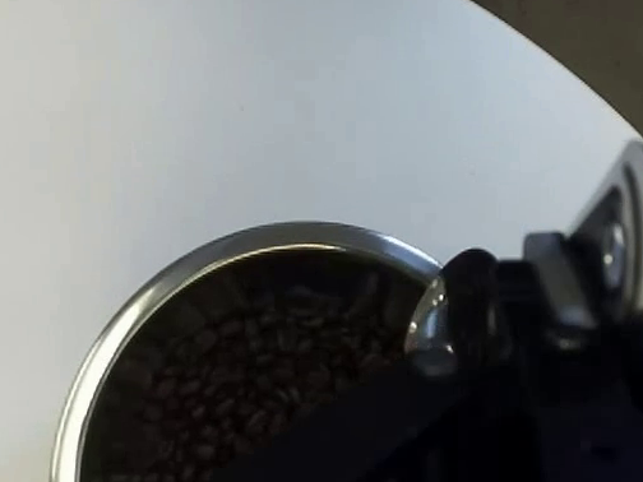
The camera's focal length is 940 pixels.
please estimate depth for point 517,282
About 15.1cm from the camera.
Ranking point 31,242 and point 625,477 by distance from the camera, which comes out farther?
Point 31,242, it's more distant.
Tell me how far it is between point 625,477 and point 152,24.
About 42.5cm.
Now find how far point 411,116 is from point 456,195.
It comes to 4.9cm.
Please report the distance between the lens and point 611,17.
Its depth is about 142.1cm.
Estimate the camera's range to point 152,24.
The depth is 47.9cm.
